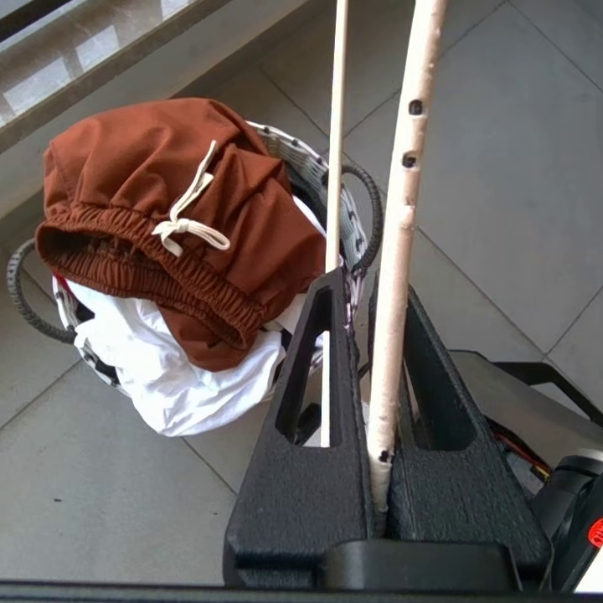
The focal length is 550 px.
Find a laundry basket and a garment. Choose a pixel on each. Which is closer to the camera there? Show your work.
Laundry basket: at (307, 166), depth ≈ 71.0 cm
Garment: at (173, 229), depth ≈ 52.9 cm
Compare the depths: 52.9 < 71.0
Answer: garment
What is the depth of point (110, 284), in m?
0.530
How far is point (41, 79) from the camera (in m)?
0.737
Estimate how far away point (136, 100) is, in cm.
91.7
